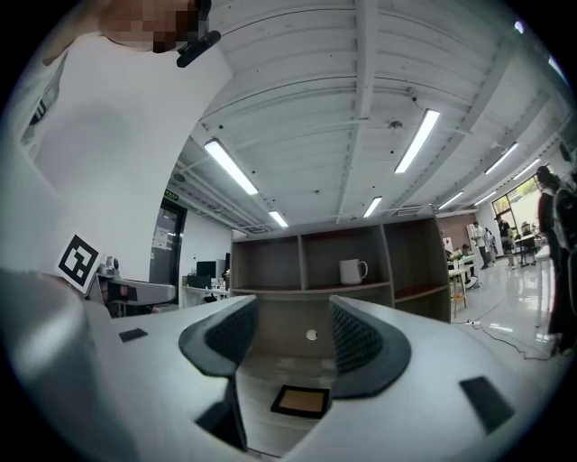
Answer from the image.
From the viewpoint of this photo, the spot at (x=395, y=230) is 52.7 cm away.
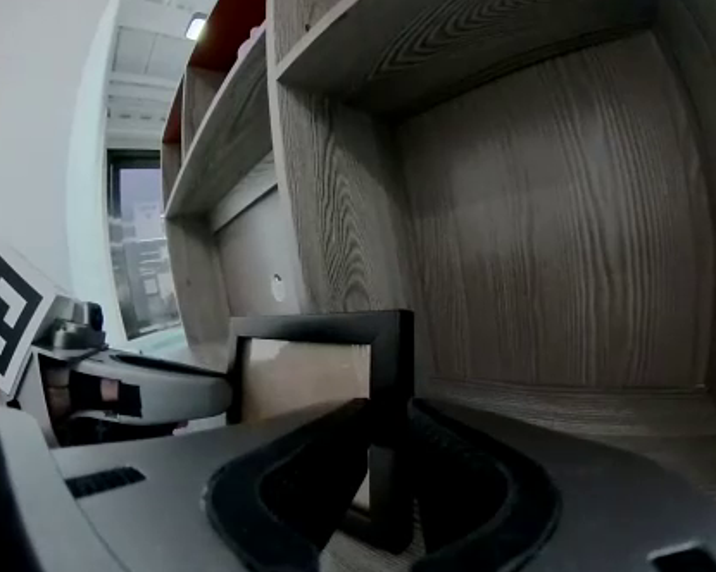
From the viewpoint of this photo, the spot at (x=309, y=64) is 13.6 cm away.
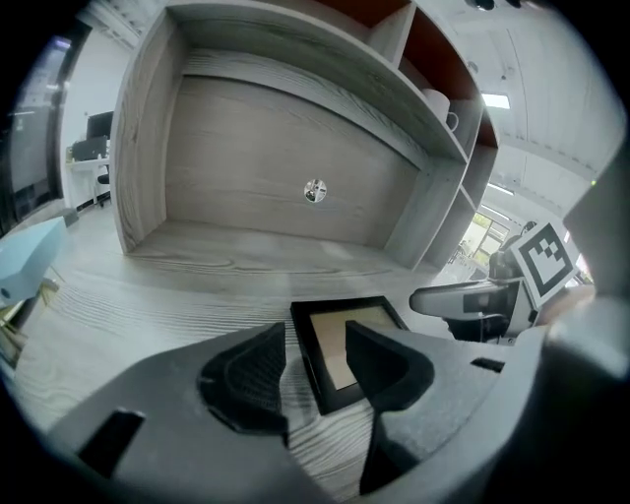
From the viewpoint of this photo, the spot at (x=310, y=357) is 11.7 cm away.
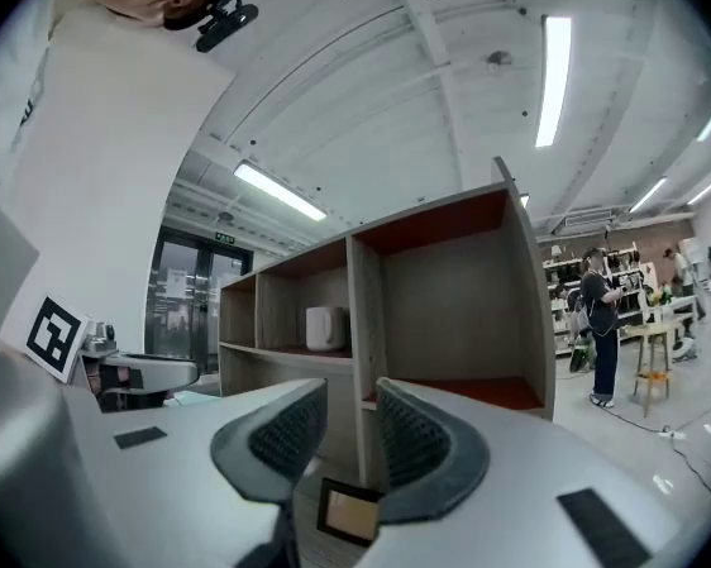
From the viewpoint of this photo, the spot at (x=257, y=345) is 44.9 cm away.
